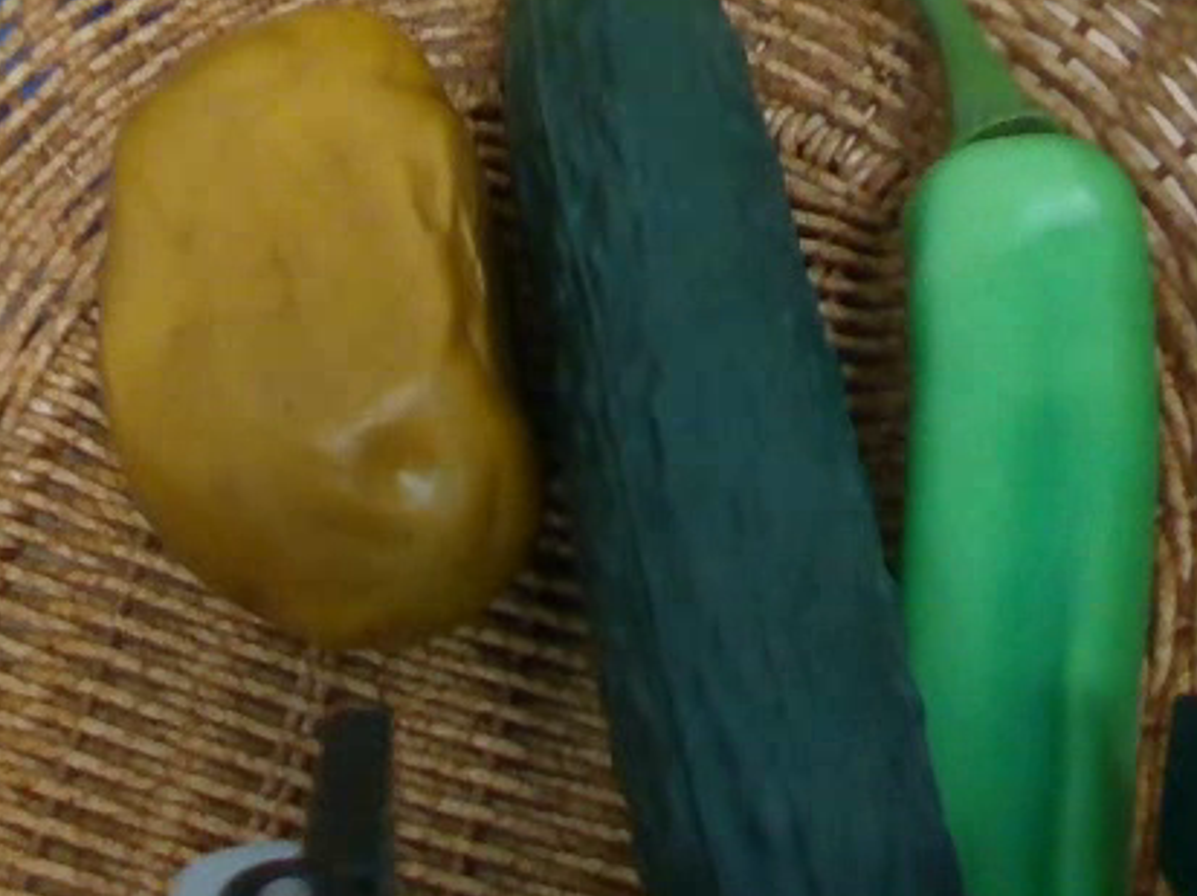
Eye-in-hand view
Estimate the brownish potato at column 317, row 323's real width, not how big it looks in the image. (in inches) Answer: 2.1
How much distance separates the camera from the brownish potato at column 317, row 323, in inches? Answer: 9.3
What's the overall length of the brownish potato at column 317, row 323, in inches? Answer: 3.6
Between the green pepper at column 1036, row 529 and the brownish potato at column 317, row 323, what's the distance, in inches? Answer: 3.9
